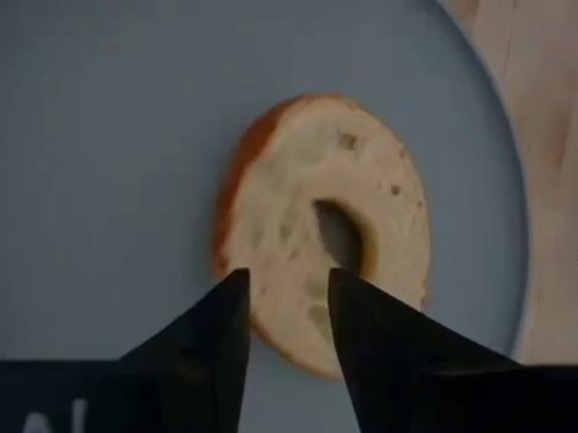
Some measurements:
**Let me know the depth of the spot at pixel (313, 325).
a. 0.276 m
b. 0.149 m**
b. 0.149 m

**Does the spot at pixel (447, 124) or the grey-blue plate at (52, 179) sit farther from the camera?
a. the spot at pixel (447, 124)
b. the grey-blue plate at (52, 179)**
a. the spot at pixel (447, 124)

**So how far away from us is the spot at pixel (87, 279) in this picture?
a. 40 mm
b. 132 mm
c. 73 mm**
b. 132 mm

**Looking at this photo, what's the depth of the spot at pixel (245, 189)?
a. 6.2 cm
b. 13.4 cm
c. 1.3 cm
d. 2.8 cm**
b. 13.4 cm

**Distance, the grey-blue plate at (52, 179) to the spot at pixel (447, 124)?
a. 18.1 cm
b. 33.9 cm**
a. 18.1 cm

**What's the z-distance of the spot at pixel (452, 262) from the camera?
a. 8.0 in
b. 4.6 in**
a. 8.0 in

